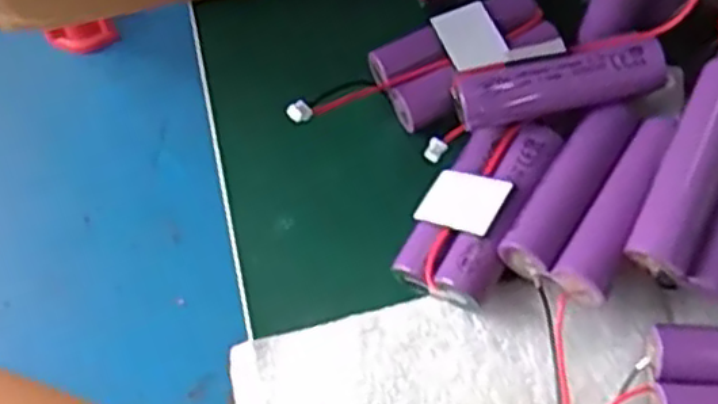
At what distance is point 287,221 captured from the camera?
321 mm

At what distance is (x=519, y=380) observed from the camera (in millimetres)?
279

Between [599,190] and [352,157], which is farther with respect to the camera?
[352,157]

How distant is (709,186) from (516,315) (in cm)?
7.2

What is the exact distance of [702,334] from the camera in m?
0.27

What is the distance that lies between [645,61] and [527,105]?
0.128 ft

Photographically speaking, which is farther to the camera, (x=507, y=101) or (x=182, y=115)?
(x=182, y=115)

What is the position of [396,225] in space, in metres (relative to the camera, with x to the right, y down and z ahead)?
(0.013, 0.008, 0.306)

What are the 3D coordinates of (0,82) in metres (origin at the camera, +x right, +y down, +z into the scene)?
(-0.501, -0.168, 1.217)

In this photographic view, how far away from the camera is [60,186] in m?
1.21

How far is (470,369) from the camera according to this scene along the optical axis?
0.28 metres

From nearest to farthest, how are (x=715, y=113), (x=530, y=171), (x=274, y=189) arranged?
(x=715, y=113) → (x=530, y=171) → (x=274, y=189)

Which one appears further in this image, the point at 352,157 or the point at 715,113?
the point at 352,157

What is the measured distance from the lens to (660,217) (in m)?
0.26

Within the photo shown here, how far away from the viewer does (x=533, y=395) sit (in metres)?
0.28

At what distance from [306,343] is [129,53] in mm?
1030

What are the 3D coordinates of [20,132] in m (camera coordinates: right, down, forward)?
(-0.470, -0.097, 1.212)

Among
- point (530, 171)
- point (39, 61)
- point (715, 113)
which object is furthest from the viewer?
point (39, 61)

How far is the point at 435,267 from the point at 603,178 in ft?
0.20

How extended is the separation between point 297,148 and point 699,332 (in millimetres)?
156

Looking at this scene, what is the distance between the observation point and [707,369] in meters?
0.26

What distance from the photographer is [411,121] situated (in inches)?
12.86

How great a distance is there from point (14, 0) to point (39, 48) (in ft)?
3.08
